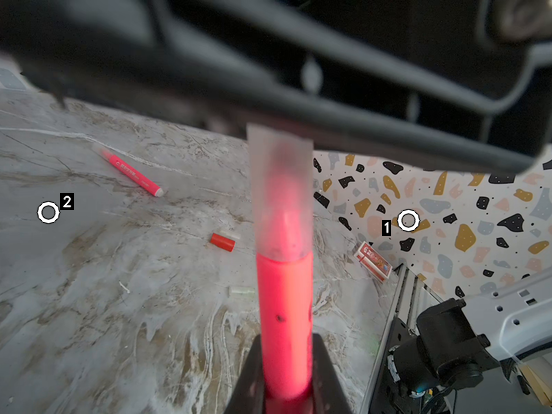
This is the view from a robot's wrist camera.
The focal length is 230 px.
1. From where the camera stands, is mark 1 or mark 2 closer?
Mark 2
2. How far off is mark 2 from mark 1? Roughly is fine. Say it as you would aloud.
Seventy centimetres
